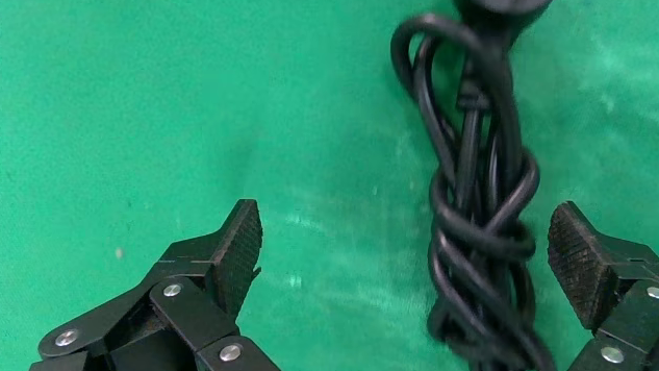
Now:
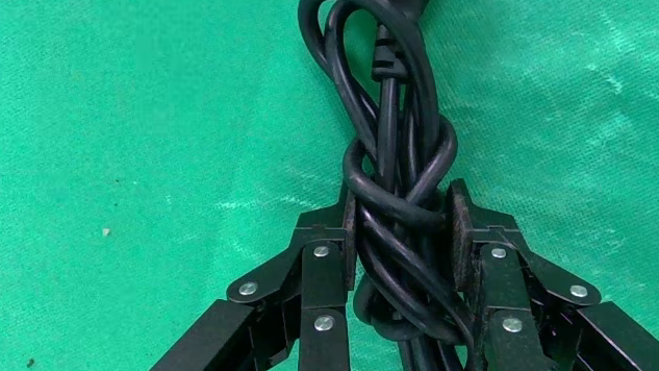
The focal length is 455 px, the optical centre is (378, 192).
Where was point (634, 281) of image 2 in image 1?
hidden
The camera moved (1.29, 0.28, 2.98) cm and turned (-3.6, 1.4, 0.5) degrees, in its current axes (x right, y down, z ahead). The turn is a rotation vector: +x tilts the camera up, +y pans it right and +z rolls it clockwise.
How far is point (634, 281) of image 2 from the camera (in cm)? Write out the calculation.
Same point in image 1: hidden, so can't triangulate
Depth: about 16.7 cm
